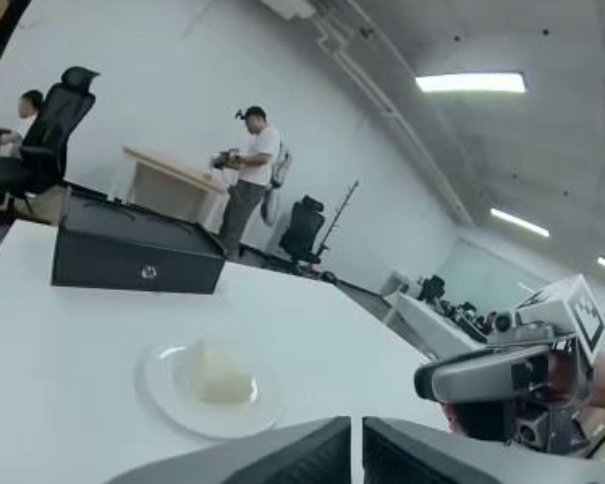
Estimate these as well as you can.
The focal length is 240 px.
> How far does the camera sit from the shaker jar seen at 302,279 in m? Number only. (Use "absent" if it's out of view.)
absent
> Where in the image can you see the pale food? (Use "absent" if it's out of view.)
222,371
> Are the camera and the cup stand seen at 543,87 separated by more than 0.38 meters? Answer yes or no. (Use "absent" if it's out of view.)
absent
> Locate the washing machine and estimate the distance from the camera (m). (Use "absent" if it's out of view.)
absent
